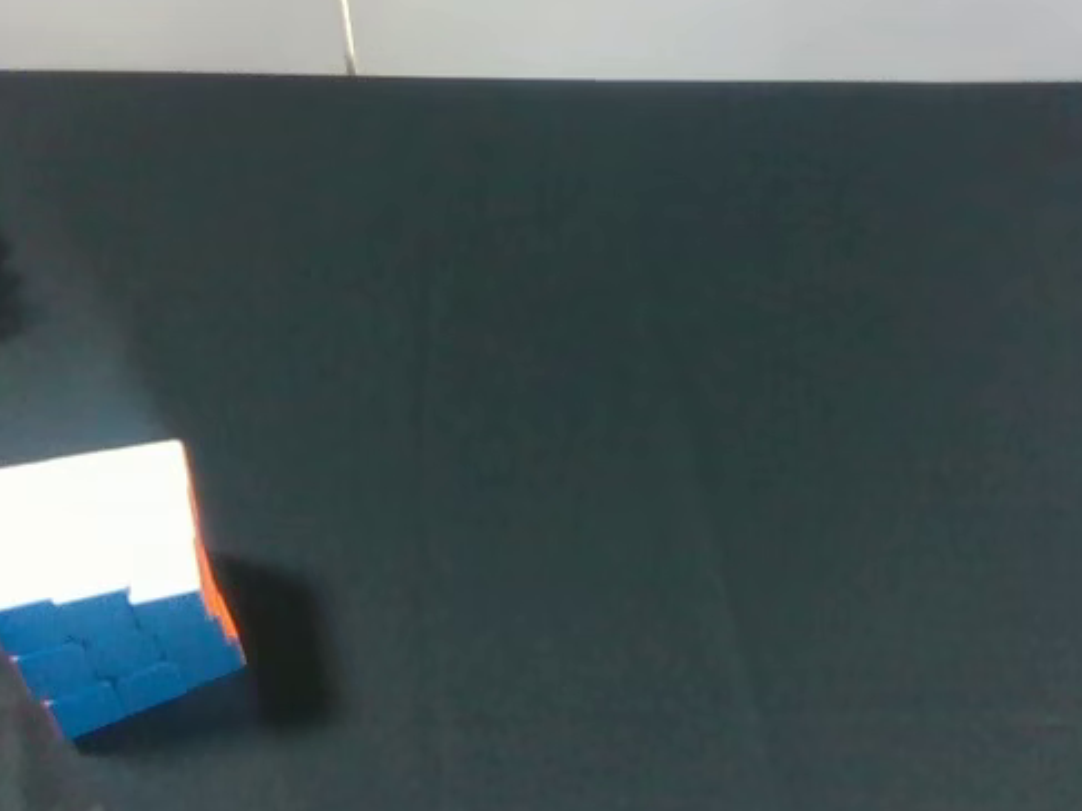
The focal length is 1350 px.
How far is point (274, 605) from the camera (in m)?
0.435
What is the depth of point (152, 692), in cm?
40.2
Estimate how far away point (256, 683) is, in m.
0.415
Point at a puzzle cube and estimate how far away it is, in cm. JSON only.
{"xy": [98, 596], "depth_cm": 36.5}
